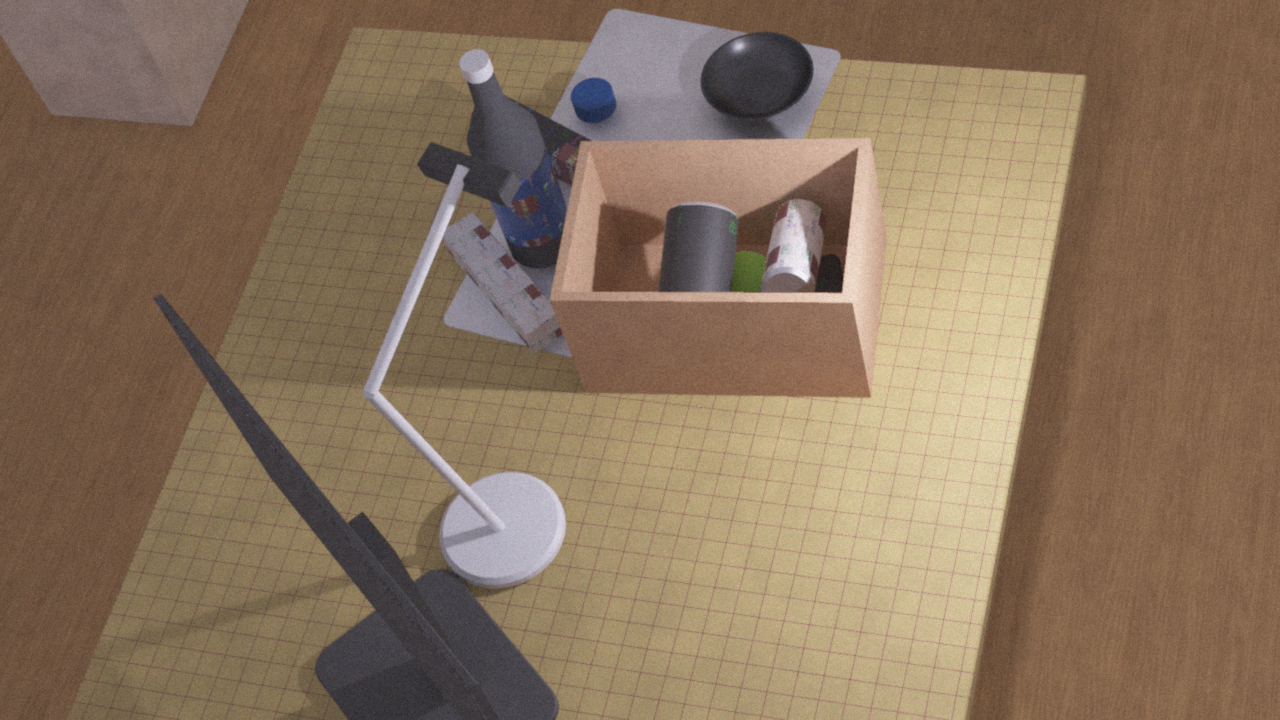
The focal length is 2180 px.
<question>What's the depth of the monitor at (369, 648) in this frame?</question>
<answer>2.16 meters.</answer>
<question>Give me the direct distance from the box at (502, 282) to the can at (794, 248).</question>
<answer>0.35 meters.</answer>
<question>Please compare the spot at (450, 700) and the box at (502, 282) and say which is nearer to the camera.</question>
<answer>The spot at (450, 700).</answer>
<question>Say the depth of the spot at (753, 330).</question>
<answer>2.14 meters.</answer>
